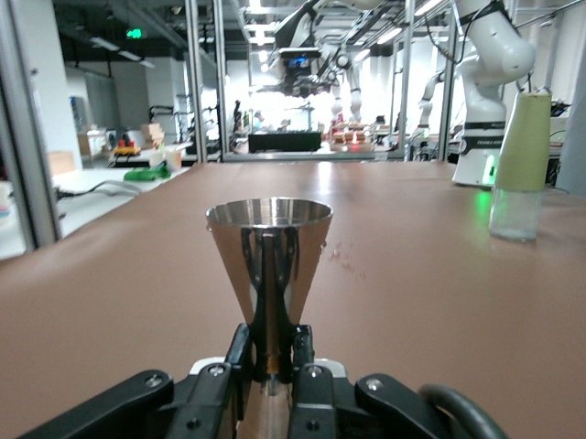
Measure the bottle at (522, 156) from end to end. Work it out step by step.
Physical span ≈ 23.2 cm
Edges: (511, 238), (532, 93)
Span in the image = √((532 − 511)² + (238 − 93)²) = 147 px
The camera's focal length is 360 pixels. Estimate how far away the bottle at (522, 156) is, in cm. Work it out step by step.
Depth = focal length × physical span / span in the image = 360 × 23.2 / 147 = 56.8 cm
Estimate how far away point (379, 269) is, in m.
0.485
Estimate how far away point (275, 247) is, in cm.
11.5
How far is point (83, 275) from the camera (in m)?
0.471
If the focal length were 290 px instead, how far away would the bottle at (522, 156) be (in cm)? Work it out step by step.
Depth = focal length × physical span / span in the image = 290 × 23.2 / 147 = 45.8 cm
